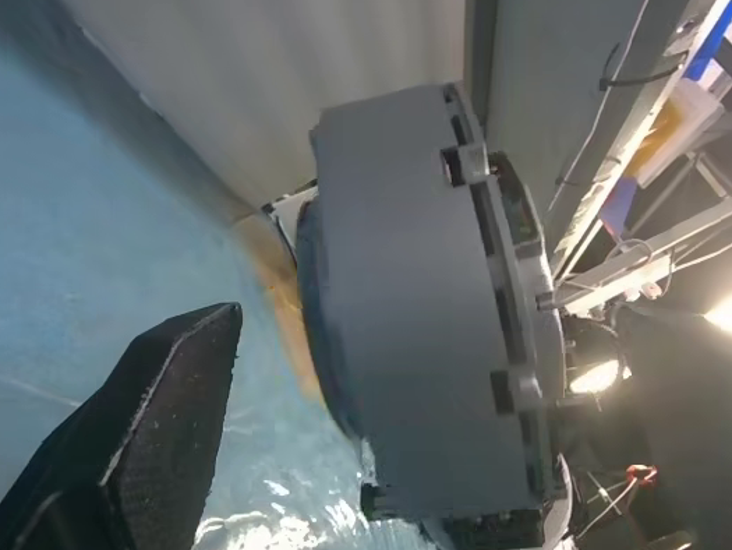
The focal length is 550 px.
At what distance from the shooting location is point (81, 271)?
31.9 centimetres

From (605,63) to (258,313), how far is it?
486 millimetres

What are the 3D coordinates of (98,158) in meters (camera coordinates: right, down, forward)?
(-0.223, -0.097, 0.455)

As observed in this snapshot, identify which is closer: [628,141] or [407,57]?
[628,141]

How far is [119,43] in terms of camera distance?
655mm

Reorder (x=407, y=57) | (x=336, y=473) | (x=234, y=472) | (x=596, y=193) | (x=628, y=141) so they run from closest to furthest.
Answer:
(x=234, y=472) → (x=628, y=141) → (x=336, y=473) → (x=596, y=193) → (x=407, y=57)

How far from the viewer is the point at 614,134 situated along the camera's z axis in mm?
546

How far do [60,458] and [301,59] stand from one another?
82.5 cm

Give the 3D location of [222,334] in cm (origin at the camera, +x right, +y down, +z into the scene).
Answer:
(-2.5, 1.0, 9.5)

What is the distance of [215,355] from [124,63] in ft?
2.34

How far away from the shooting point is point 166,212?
0.56m

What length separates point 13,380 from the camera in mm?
220

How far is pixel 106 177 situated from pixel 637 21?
429 mm

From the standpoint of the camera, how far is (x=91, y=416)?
0.07m

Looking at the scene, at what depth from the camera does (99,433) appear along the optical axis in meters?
0.06

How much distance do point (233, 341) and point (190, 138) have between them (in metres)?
0.82

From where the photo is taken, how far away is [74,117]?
17.83 inches

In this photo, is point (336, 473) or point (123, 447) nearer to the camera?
point (123, 447)

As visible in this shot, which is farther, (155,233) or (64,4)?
(64,4)

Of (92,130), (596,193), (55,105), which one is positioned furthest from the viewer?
(596,193)

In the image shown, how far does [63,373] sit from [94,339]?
0.137 ft

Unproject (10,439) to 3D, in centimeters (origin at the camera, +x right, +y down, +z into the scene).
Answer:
(-13.2, 6.1, 20.3)

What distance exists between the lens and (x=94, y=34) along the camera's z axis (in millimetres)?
626
